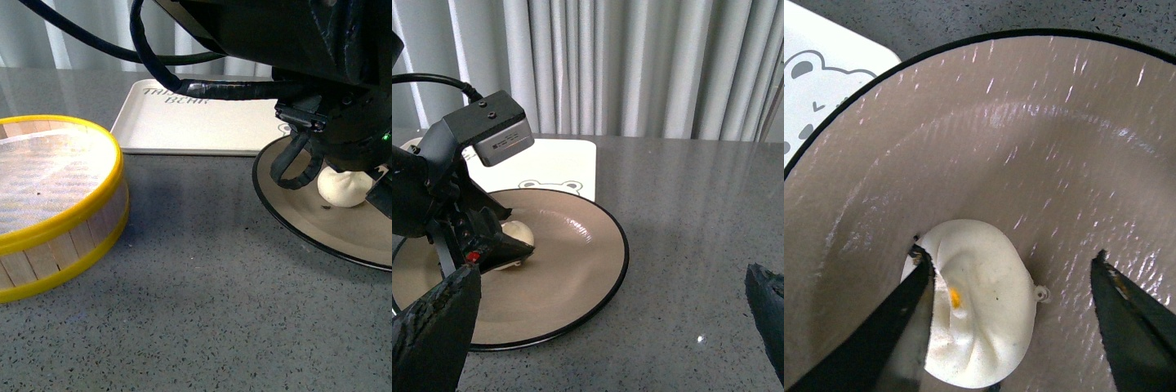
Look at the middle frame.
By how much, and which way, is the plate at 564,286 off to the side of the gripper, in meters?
Left: 0.023 m
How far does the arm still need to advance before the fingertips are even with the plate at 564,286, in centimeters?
14.3 cm
